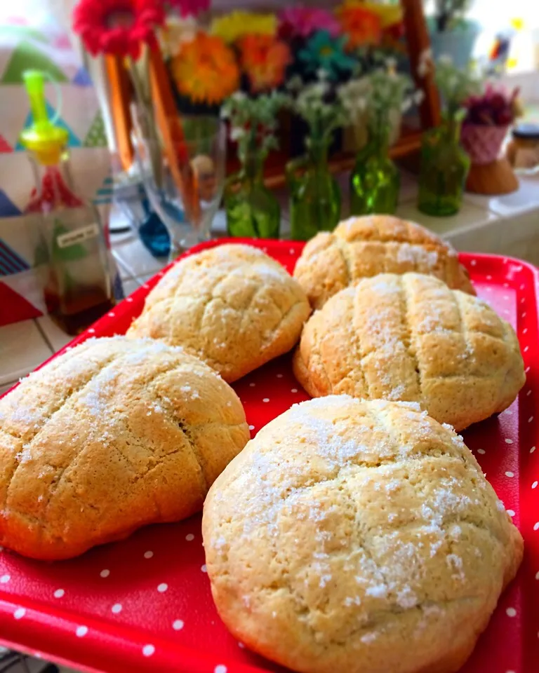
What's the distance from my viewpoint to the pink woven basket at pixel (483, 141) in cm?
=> 95.4 cm
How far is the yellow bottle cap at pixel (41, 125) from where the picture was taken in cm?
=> 73.5 cm
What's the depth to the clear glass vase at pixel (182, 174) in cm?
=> 80.6 cm
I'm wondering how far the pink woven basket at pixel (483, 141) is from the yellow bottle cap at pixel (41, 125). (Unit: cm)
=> 45.8 cm
